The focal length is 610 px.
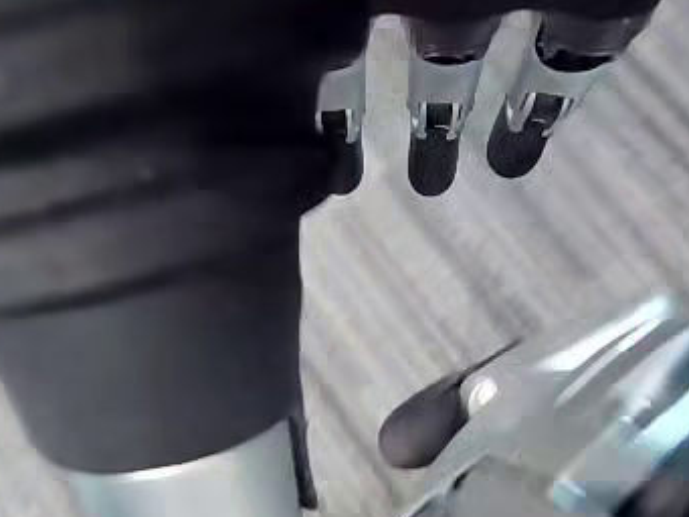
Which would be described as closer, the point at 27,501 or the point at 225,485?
the point at 225,485

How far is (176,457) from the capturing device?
5.9cm

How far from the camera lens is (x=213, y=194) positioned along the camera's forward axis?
0.053m

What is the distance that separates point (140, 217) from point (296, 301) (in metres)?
0.020

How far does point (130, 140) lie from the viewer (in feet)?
0.163

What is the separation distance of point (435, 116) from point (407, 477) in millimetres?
462

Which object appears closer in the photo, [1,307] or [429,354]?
[1,307]

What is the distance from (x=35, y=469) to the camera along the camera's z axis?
669 millimetres

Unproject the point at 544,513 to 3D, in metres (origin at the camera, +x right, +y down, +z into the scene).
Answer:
(0.032, 0.041, 0.093)

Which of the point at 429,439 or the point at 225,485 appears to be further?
the point at 429,439

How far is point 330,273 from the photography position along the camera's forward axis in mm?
645

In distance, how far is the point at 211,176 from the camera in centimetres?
5.3

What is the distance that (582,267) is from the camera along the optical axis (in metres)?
0.591

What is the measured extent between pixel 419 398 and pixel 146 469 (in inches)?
20.94

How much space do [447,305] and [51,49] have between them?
0.581 meters

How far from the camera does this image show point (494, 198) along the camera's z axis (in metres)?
0.626

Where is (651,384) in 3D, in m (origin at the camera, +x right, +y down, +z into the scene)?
(0.053, 0.022, 0.104)

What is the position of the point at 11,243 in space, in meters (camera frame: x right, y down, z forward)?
(-0.027, -0.001, 0.051)

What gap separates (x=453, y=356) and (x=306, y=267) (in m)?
0.180

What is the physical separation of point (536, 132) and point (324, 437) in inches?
18.48

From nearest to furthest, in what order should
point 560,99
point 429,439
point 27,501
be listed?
point 560,99, point 429,439, point 27,501

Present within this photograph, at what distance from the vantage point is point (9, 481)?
67.3 cm

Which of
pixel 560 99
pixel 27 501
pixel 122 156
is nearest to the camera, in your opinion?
pixel 122 156
